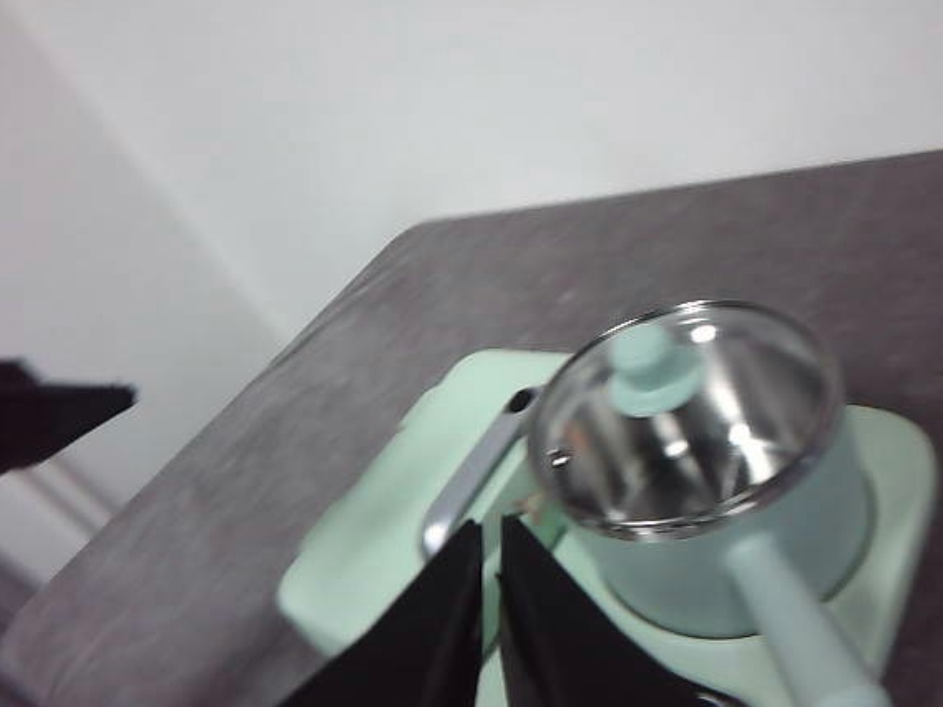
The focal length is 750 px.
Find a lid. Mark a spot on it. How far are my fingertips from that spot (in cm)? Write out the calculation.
Where the fingertips would meet: at (494, 544), depth ~ 12.3 cm
Lid: at (679, 424), depth ~ 36.2 cm
Ahead = object depth - fingertip depth = 36.2 - 12.3 = 23.9 cm
Right of the fingertips ~ 9.2 cm
Down from the fingertips ~ -0.1 cm
Distance = sqrt(ahead**2 + right**2 + down**2) = sqrt(23.9**2 + 9.2**2 + (-0.1)**2) = 25.6 cm
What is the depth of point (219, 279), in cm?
153.2
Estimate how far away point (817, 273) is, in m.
0.631
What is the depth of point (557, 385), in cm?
42.7
